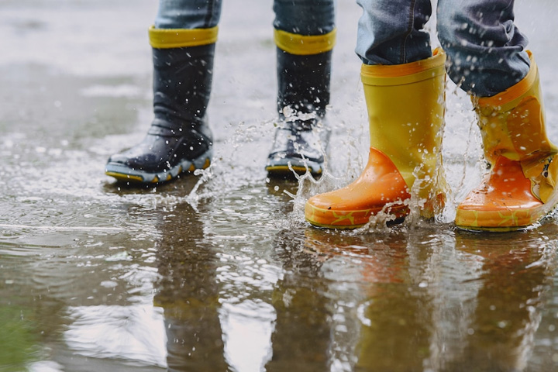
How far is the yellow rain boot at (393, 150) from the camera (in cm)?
332.6
